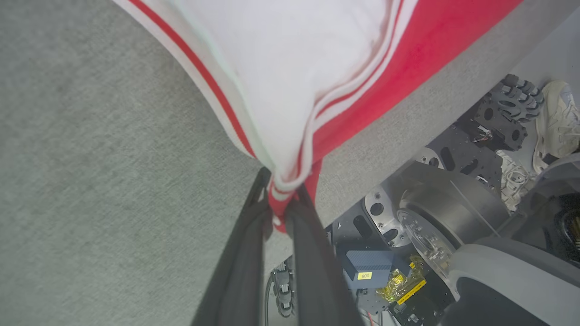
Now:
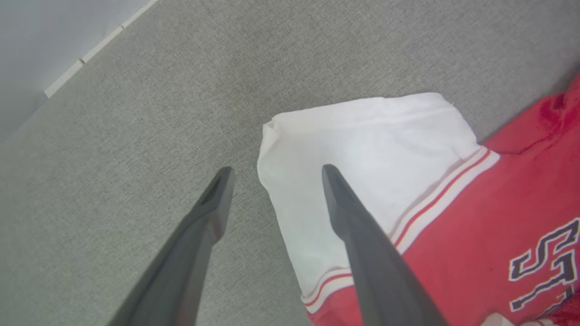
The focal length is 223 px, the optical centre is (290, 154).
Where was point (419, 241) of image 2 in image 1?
out of view
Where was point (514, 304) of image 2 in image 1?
out of view
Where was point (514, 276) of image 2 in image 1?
out of view
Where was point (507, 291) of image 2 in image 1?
out of view
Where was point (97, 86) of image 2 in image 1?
out of view
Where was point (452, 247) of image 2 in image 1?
out of view
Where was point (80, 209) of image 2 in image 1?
out of view
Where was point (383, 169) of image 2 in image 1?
out of view
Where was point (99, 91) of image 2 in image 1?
out of view
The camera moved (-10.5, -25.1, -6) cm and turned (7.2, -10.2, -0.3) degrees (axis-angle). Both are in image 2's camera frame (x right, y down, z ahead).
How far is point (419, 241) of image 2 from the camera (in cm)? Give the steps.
Match in image 1: out of view, so can't triangulate
Depth ≈ 16.4 cm
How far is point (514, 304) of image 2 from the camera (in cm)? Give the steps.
Match in image 1: out of view, so can't triangulate
Depth ≈ 17.2 cm
